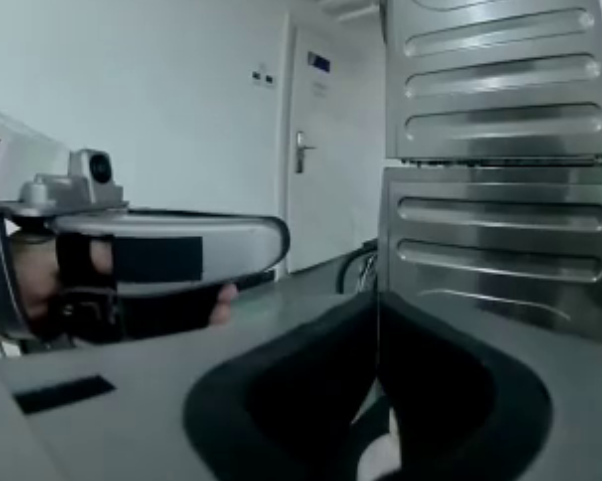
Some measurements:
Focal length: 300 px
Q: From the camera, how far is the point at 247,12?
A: 1667 mm
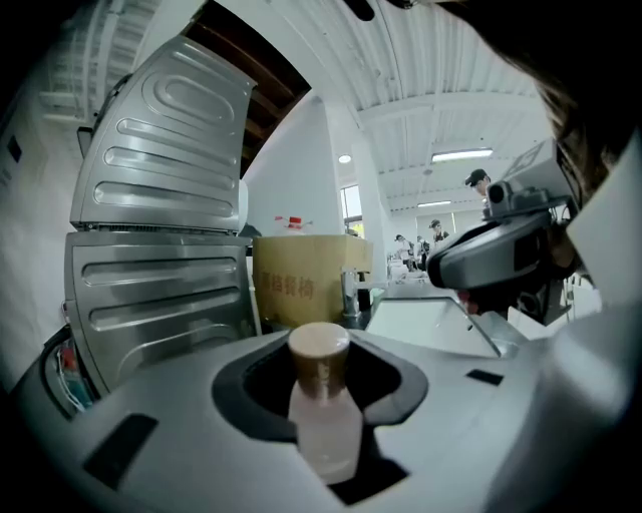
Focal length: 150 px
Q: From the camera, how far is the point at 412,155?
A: 2401 mm
